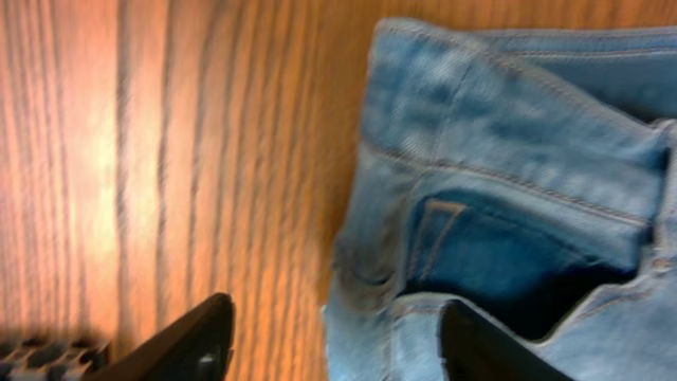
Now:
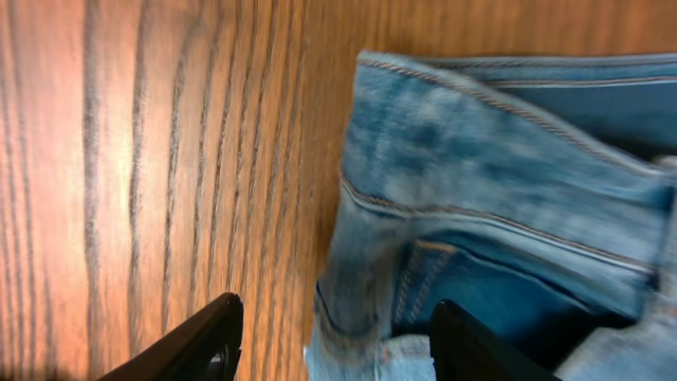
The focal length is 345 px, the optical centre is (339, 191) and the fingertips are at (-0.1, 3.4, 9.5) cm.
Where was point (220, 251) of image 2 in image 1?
[243, 216]
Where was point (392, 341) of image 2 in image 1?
[407, 297]
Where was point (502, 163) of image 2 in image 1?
[510, 122]
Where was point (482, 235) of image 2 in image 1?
[491, 193]
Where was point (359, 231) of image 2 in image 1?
[377, 185]
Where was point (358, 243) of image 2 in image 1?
[376, 197]
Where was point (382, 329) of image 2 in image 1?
[397, 284]
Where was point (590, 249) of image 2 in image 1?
[591, 205]
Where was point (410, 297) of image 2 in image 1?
[423, 257]
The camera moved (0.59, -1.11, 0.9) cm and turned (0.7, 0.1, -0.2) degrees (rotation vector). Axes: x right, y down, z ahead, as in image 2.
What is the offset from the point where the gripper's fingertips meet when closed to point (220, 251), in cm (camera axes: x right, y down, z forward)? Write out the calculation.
In image 1: (243, 216)
Lens distortion: small
Corrected for the turn = (243, 216) rotated by (-0.7, -0.1, 0.2) degrees = (242, 220)
Shift in y = 220 - 251 = -31 px
Pixels from centre = 220 - 191 = 29 px
Depth = (focal length * move down - pixels from centre * move ahead) / shift = (345 * (-1.11) - 29 * 0.9) / (-31) = (-382.95 - 26.1) / (-31) = -409.05 / (-31) = 13.2 cm
Right of the camera = (x - centre x) * depth / focal length = (220 - 339) * 13.2 / 345 = -4.6 cm
Down from the camera = (y - centre y) * depth / focal length = (251 - 191) * 13.2 / 345 = 2.3 cm
Offset = (right, down, depth) - fingertips = (-4.6, 2.3, 13.2) - (-0.1, 3.4, 9.5) = (-4.5, -1.1, 3.7) cm
Would closing now pinch that exact spot? no
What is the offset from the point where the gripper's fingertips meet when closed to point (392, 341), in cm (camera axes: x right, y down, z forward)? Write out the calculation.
In image 1: (407, 297)
Lens distortion: small
Corrected for the turn = (407, 297) rotated by (-0.7, -0.1, 0.2) degrees = (406, 302)
Shift in y = 302 - 341 = -39 px
Pixels from centre = 302 - 191 = 111 px
Depth = (focal length * move down - pixels from centre * move ahead) / shift = (345 * (-1.11) - 111 * 0.9) / (-39) = (-382.95 - 99.9) / (-39) = -482.85 / (-39) = 12.4 cm
Right of the camera = (x - centre x) * depth / focal length = (392 - 339) * 12.4 / 345 = 1.9 cm
Down from the camera = (y - centre y) * depth / focal length = (341 - 191) * 12.4 / 345 = 5.4 cm
Offset = (right, down, depth) - fingertips = (1.9, 5.4, 12.4) - (-0.1, 3.4, 9.5) = (2.0, 2.0, 2.9) cm
Would closing now pinch that exact spot? no
